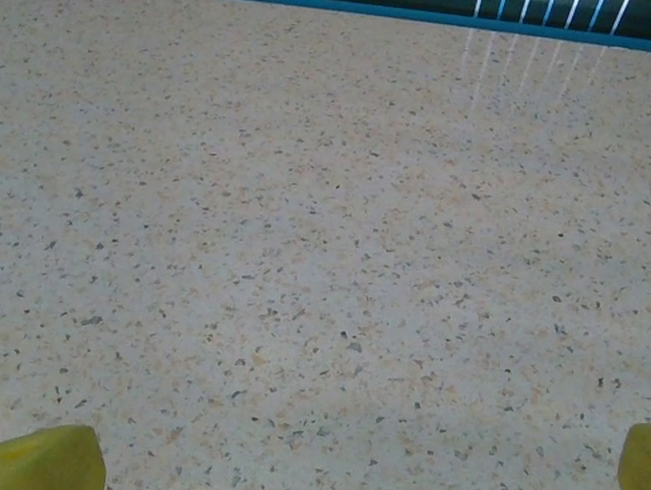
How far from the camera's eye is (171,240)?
0.231 m

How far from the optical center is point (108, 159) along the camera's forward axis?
10.47 inches

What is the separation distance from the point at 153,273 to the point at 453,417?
132 millimetres

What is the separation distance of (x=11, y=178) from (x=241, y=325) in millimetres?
142

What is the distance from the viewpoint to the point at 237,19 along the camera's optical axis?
0.374 metres

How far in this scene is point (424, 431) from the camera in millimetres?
177

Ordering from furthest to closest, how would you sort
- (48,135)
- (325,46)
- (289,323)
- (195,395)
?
(325,46) → (48,135) → (289,323) → (195,395)

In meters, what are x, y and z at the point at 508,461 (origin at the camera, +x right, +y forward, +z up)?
(0.061, 0.170, -0.072)

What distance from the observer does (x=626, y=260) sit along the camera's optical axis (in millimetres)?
232

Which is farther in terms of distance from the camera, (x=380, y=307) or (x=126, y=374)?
(x=380, y=307)

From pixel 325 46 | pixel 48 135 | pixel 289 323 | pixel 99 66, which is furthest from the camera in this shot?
pixel 325 46

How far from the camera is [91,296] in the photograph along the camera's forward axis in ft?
0.691

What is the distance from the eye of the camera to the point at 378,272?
0.223 meters

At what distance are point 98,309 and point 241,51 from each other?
206 millimetres

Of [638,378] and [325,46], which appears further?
[325,46]

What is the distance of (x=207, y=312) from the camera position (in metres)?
0.207

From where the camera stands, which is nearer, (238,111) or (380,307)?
(380,307)

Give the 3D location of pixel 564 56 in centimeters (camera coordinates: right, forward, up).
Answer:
(16.7, 35.8, 13.1)

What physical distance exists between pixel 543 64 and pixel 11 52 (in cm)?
34.2

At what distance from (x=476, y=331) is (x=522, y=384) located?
27 millimetres

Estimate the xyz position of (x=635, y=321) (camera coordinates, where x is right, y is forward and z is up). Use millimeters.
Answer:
(129, 209, -32)

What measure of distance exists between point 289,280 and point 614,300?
13.9cm

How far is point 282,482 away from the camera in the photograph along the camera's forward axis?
16.5cm
